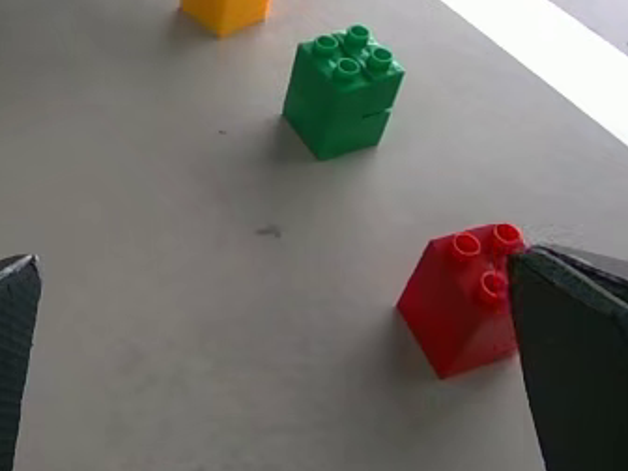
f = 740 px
From the camera's view, does putting your hand on the left side of the green cube at pixel (346, 77) and pushing move the green cube at pixel (346, 77) toward the small red studded plastic brick at pixel (455, 307)?
yes
Scanning the photo from the right edge inward, does the green cube at pixel (346, 77) show up earlier than the small red studded plastic brick at pixel (455, 307)?
no
